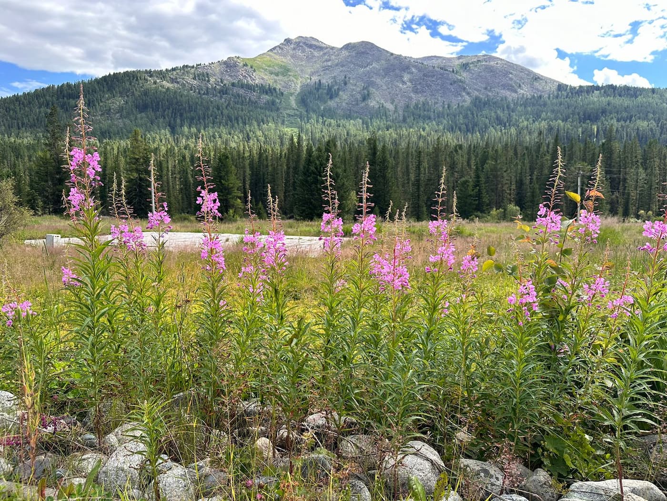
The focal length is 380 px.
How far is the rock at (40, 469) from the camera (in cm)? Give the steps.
Edges: (15, 476), (57, 457)
Actual size ≈ 36.7 cm
Size in pixels = sqrt((57 - 15)^2 + (476 - 457)^2) = 46 px
Depth = focal length * actual size / size in pixels = 380 * 36.7 / 46 = 303.2 cm
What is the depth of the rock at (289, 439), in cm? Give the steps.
Edges: (276, 437), (300, 437)
Actual size ≈ 22.7 cm
Size in pixels = 300 - 276 = 24 px
Depth = focal length * actual size / size in pixels = 380 * 22.7 / 24 = 359.4 cm
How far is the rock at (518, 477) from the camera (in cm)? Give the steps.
Edges: (514, 461), (514, 492)
Actual size ≈ 24.0 cm
Size in pixels = 492 - 461 = 31 px
Depth = focal length * actual size / size in pixels = 380 * 24.0 / 31 = 294.2 cm
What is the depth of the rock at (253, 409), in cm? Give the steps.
Edges: (239, 408), (271, 410)
Actual size ≈ 32.2 cm
Size in pixels = sqrt((271 - 239)^2 + (410 - 408)^2) = 32 px
Depth = focal length * actual size / size in pixels = 380 * 32.2 / 32 = 382.4 cm
